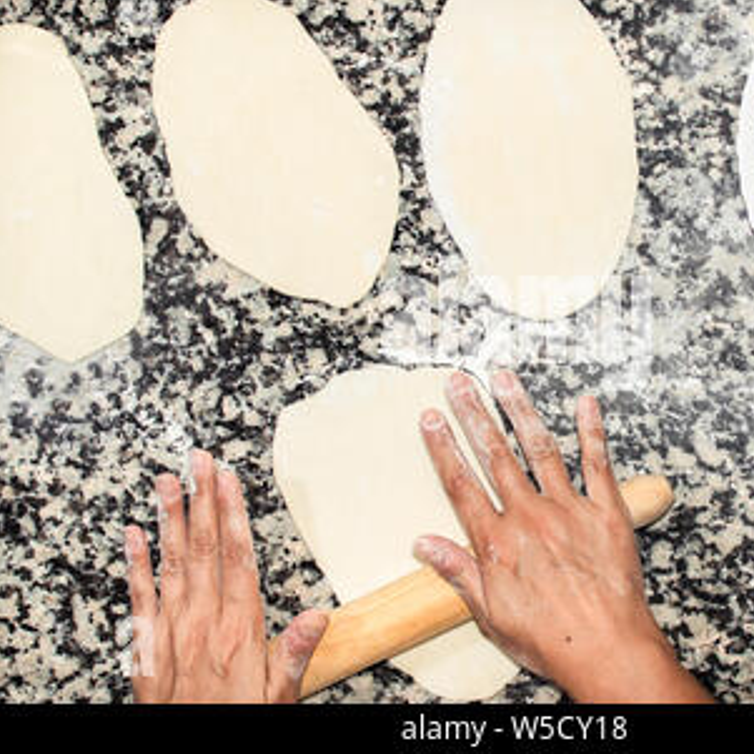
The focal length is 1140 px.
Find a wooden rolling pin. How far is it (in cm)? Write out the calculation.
Position in the image: (427, 607)
Edges: (301, 682), (670, 487)
Apparent size = sqrt((670 - 301)^2 + (682 - 487)^2) = 417 px
True size ≈ 24.4 cm
Distance from the camera = focal length * true size / apparent size = 1140 * 24.4 / 417 = 66.7 cm
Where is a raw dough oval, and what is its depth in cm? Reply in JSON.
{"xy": [529, 139], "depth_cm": 70.8}
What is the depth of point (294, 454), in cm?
71.2
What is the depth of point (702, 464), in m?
0.723
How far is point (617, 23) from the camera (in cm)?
72.6
